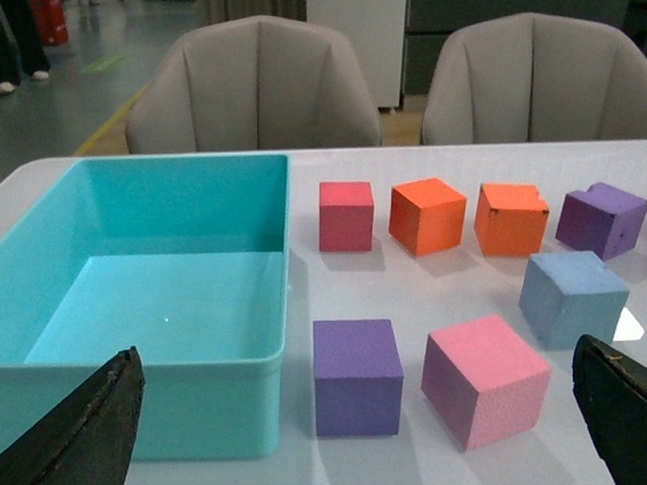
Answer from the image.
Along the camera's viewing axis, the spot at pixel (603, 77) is 1.02 m out.
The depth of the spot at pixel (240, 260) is 0.58 m.
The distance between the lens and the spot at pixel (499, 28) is 1.06 m.
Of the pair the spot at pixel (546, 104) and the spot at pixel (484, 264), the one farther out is the spot at pixel (546, 104).
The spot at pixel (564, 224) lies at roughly 0.60 m from the camera.
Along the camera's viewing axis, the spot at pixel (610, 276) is 0.45 m out.
